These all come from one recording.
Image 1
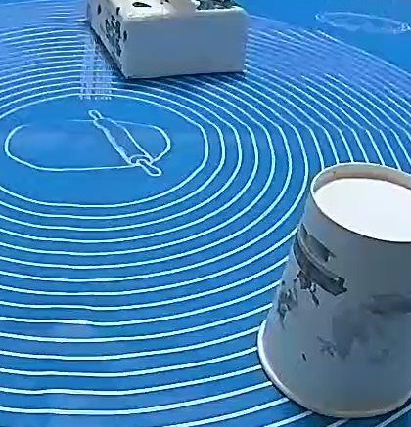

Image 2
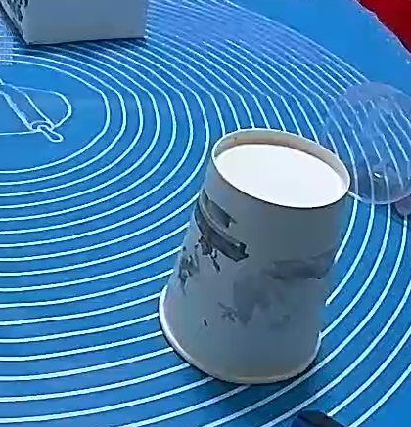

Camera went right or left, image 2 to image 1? Left
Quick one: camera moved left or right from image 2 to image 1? Left
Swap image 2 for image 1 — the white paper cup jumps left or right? Right
